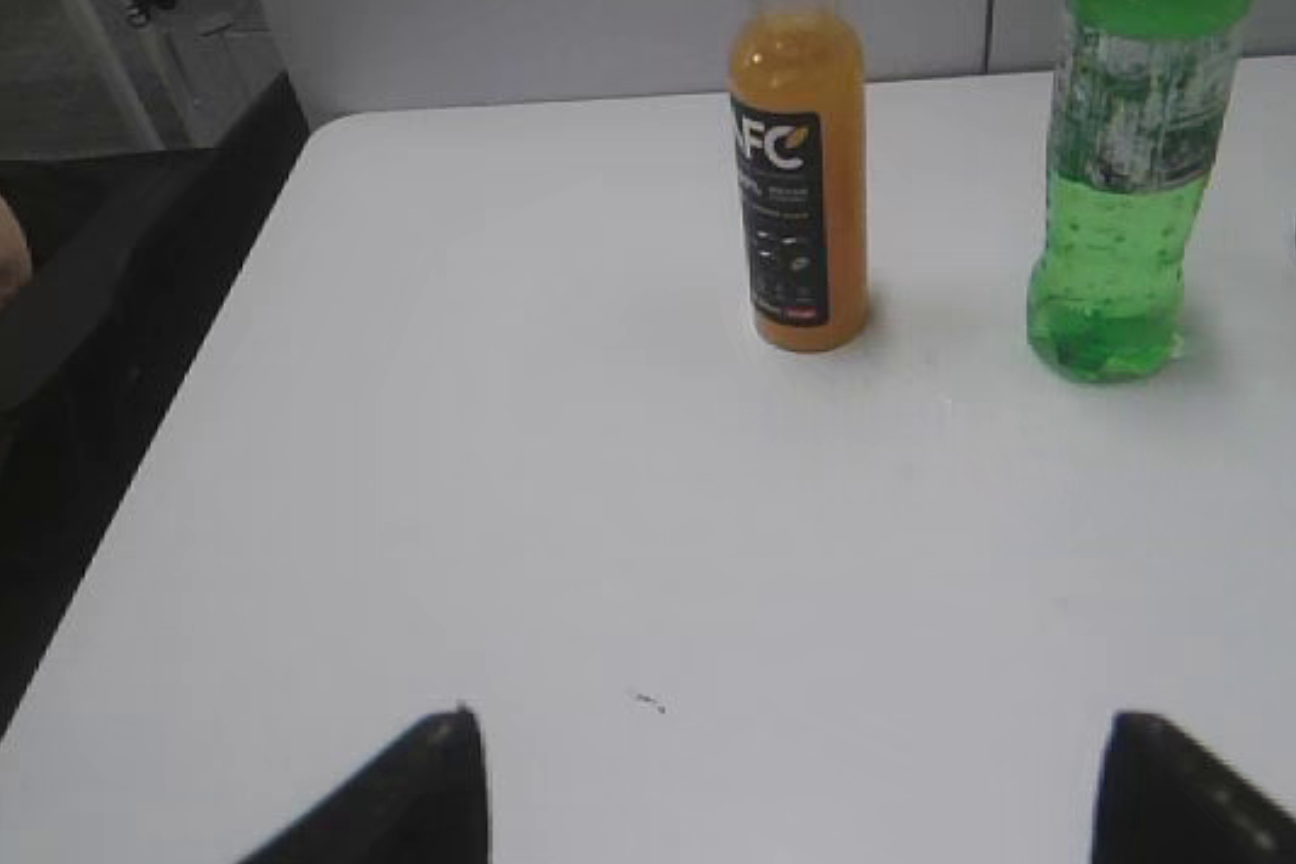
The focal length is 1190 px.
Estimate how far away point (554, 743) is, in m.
0.39
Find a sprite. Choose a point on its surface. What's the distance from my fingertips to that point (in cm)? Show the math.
Where the fingertips would meet: pixel (786, 807), depth: about 12.0 cm
Sprite: pixel (1154, 3), depth: about 37.4 cm
Ahead = object depth - fingertip depth = 37.4 - 12.0 = 25.4 cm
Right of the fingertips: about 11.9 cm
Down from the fingertips: about -18.3 cm
Distance = sqrt(ahead^2 + right^2 + down^2) = sqrt(25.4^2 + 11.9^2 + (-18.3)^2) = 33.5 cm
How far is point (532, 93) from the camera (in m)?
0.69
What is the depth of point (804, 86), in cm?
42.9
